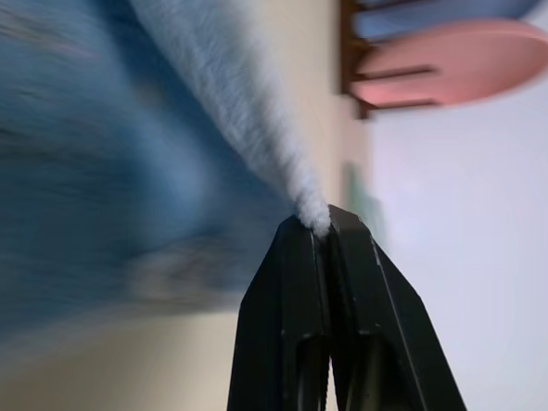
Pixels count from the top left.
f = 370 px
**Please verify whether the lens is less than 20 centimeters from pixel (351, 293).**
Yes.

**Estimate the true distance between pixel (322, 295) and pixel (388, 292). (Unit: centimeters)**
1.2 centimeters.

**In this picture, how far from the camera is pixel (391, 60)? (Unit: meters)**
0.380 meters.

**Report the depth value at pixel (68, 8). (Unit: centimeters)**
9.2 centimeters.

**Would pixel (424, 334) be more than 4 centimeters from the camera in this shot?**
Yes.

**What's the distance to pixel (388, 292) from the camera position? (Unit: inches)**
2.5 inches.

